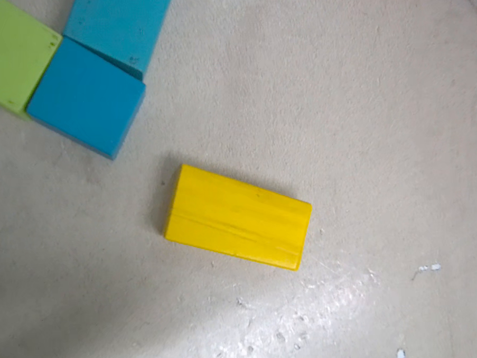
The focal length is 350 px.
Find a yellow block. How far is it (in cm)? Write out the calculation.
Position in the image: (238, 217)
Edge pixels: (172, 201), (306, 235)
Apparent size = √((306 − 172)² + (235 − 201)²) = 138 px
Physical size ≈ 5.7 cm
Depth = focal length × physical size / apparent size = 350 × 5.7 / 138 = 14.5 cm
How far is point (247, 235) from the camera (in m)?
0.14
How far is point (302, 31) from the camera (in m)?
0.16
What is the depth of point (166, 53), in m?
0.14
